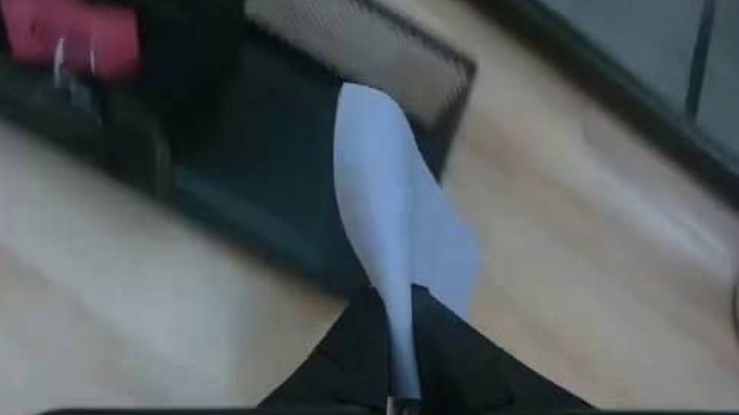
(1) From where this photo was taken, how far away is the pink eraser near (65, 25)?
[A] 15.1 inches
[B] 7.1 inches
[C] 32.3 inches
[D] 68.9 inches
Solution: B
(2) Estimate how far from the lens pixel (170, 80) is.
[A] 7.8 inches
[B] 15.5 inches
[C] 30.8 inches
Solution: A
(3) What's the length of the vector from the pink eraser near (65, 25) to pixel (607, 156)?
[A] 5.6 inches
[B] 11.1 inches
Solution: B
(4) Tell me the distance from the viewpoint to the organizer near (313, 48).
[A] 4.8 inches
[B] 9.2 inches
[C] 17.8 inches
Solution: B
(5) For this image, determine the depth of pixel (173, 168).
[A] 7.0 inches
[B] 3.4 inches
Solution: A
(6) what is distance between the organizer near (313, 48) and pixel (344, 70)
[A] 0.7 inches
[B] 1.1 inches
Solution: A
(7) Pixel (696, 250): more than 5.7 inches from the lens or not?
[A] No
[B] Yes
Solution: B
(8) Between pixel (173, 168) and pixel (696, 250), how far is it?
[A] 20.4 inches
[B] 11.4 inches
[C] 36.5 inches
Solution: B
